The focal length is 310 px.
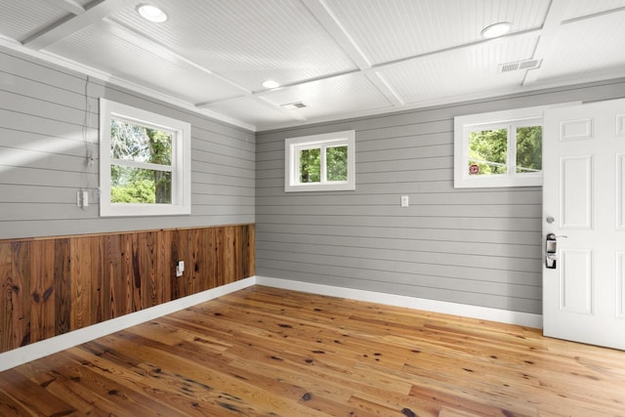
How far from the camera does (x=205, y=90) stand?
3.39m

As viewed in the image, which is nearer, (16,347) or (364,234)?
(16,347)

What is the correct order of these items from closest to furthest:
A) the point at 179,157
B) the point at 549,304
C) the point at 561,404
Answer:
1. the point at 561,404
2. the point at 549,304
3. the point at 179,157

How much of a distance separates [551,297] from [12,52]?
512cm

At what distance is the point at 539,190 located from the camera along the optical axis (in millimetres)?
3178

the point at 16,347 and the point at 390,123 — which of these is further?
the point at 390,123

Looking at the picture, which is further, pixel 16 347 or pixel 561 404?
pixel 16 347

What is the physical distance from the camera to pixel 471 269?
3.49m

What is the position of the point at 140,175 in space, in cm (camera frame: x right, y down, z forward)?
(-193, -37, 344)

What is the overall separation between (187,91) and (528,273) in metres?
4.18

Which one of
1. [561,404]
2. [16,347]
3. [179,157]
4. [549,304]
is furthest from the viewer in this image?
[179,157]

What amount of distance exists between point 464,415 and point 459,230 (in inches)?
83.8

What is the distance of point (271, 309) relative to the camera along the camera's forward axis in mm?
3758

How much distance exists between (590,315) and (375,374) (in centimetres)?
215

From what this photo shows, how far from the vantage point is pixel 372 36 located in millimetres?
2314

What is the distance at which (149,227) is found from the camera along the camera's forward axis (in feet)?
11.2

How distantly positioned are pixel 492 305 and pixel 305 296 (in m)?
2.28

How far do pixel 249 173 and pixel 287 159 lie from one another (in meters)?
0.68

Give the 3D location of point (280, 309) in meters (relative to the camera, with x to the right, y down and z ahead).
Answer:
(-0.39, 1.23, 3.76)

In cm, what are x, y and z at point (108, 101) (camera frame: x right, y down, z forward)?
(-199, -105, 301)

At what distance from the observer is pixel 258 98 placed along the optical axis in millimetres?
3604

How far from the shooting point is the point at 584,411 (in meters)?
1.88

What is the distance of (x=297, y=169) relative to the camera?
15.5 feet
